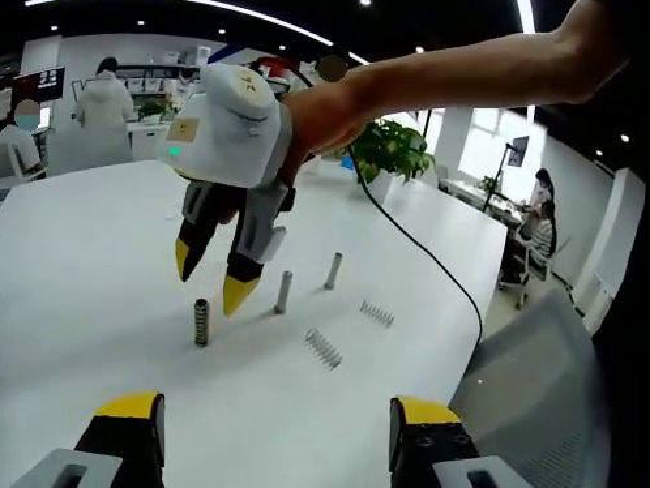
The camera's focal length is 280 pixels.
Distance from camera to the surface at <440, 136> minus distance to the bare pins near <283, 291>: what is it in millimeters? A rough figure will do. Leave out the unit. 4996
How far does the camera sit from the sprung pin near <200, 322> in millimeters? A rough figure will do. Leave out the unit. 245
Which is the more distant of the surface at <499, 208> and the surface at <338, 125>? surface at <499, 208>
